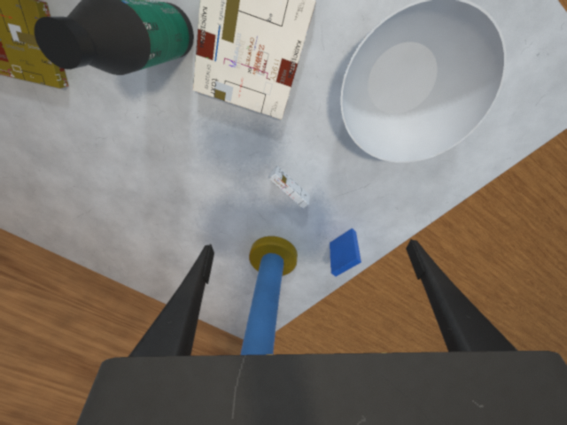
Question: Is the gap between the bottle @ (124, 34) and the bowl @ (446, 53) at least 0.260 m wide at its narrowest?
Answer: nope

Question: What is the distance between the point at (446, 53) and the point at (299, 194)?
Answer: 0.237 m

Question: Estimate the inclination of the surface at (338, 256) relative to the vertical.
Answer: 0°

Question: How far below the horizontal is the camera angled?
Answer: 53°

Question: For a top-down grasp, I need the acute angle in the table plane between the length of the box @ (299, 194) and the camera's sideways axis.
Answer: 44°

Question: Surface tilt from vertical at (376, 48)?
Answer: 38°

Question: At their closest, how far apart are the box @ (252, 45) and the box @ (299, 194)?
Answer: 0.074 m

